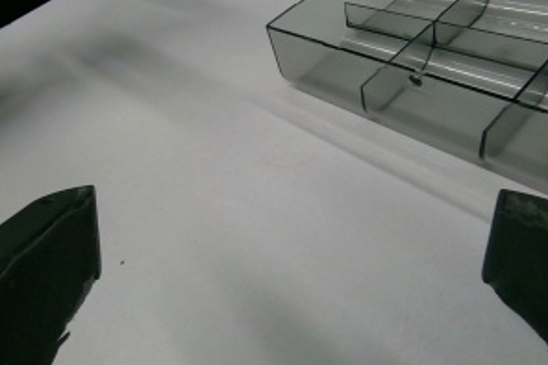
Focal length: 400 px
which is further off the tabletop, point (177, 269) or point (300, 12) point (300, 12)
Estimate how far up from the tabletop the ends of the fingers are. 2.6 inches
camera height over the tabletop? 6.1 inches
